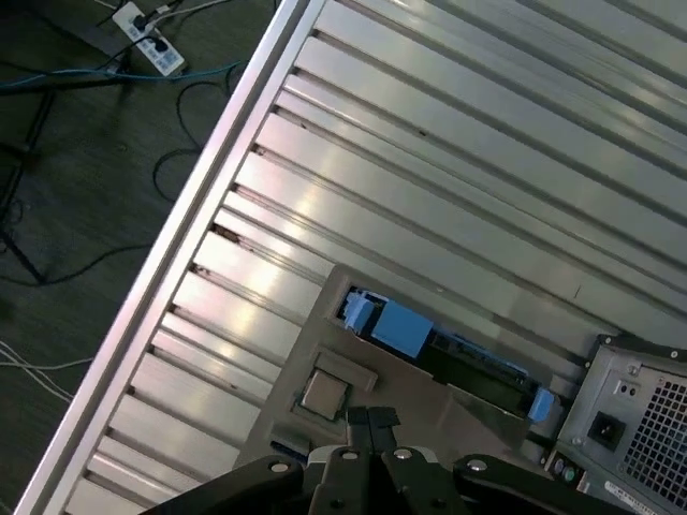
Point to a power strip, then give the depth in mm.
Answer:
[145,37], 1188 mm

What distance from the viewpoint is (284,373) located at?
0.364m

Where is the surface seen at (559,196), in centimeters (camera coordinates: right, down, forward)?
(20.0, -6.0, 38.7)

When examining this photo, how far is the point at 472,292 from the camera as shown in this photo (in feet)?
1.249

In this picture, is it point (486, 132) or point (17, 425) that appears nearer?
point (486, 132)

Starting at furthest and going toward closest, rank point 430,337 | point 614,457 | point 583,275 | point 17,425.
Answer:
point 17,425, point 583,275, point 614,457, point 430,337

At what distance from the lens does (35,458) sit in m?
1.180

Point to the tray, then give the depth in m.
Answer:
(451, 420), 0.367 m

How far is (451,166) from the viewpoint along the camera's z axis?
38.6 cm

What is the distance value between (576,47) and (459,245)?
218mm

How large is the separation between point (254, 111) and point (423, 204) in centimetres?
17.3

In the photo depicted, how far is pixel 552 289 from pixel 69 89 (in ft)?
4.110

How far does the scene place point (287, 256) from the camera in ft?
1.240

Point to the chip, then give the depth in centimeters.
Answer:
(324, 392), 35.6 centimeters

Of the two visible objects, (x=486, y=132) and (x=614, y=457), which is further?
(x=486, y=132)

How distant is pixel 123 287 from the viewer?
119.6 cm

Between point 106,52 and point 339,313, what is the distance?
120.9cm

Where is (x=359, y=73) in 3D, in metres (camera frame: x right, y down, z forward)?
(0.016, -0.172, 0.387)

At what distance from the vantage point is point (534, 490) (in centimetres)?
9.9

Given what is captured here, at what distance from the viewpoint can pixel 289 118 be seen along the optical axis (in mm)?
390
